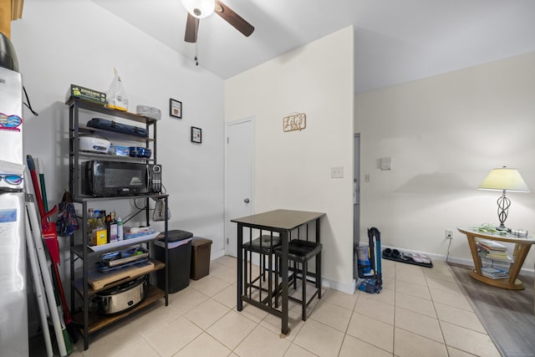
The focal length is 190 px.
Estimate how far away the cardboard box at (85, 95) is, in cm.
146.0
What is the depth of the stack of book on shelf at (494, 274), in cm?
223.2
